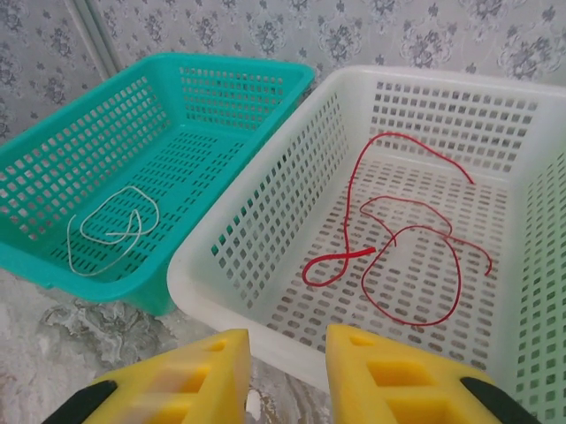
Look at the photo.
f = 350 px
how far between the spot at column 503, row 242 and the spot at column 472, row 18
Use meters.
0.261 metres

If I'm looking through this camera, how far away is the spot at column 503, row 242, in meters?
0.330 metres

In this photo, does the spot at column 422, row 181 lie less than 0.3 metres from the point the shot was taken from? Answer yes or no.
no

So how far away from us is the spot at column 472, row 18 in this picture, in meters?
0.395 metres

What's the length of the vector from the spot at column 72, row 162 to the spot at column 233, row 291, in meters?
0.283 metres

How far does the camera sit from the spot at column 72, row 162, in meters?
0.412 metres

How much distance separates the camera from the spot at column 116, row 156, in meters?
0.461 metres

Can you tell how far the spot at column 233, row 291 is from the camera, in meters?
0.273 metres

